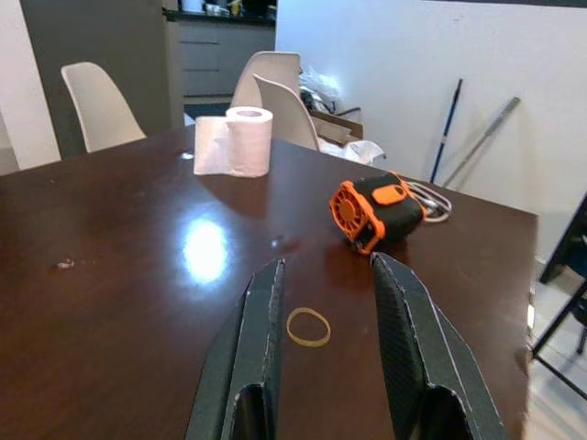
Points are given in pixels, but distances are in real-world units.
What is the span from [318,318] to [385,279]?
250 millimetres

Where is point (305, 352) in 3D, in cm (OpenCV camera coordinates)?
(0.8, 10.6, 30.1)

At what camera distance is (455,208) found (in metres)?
0.55

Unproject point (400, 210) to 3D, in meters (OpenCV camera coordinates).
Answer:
(0.112, -0.011, 0.404)

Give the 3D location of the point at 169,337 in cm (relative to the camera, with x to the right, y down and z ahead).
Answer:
(-10.4, 9.6, 30.6)

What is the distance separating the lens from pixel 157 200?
50.6 centimetres

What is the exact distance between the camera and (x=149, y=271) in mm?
374

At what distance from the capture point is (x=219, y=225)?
46.2 cm

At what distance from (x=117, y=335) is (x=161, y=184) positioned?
29.1 centimetres

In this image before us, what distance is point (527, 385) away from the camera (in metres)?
0.29

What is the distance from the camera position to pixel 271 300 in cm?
8.6

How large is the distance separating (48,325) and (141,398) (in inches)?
4.51

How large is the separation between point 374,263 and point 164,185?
0.49 meters

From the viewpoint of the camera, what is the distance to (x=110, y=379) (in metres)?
0.27

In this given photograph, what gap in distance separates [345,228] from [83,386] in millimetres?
286

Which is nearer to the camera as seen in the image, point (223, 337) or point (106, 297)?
point (223, 337)

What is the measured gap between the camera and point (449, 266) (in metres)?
0.43

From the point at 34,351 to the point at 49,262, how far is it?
118mm

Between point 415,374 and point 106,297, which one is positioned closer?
point 415,374

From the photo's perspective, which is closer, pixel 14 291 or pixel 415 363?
pixel 415 363

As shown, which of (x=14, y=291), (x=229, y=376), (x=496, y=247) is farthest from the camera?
(x=496, y=247)

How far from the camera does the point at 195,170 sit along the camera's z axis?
0.59 meters

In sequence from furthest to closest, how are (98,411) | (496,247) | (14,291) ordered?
(496,247), (14,291), (98,411)
